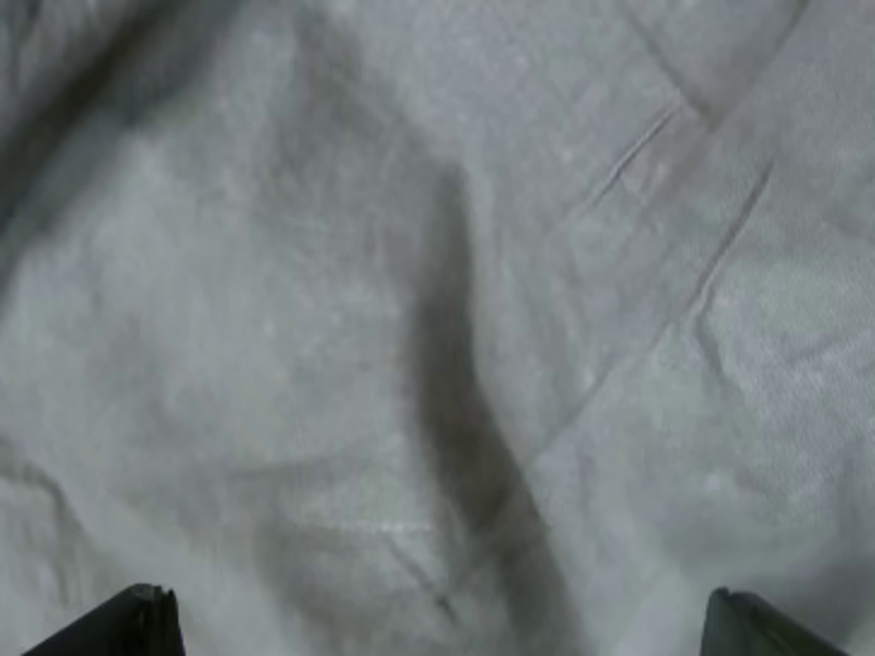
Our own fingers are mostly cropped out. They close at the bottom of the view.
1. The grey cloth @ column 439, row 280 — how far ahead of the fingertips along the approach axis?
99 mm
